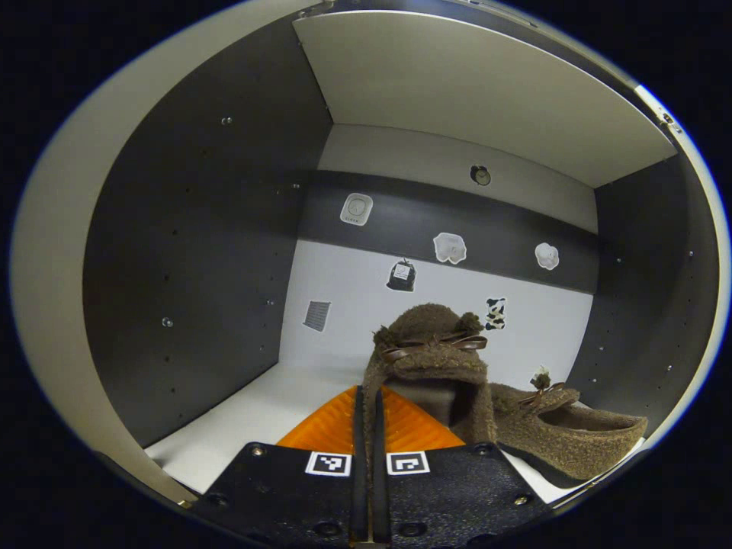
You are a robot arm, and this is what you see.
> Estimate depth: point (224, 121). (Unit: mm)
111 mm
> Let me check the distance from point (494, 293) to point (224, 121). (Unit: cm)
34.3 cm
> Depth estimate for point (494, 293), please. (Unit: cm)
28.2 cm
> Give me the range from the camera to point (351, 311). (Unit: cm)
30.0 cm
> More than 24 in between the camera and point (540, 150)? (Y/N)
N
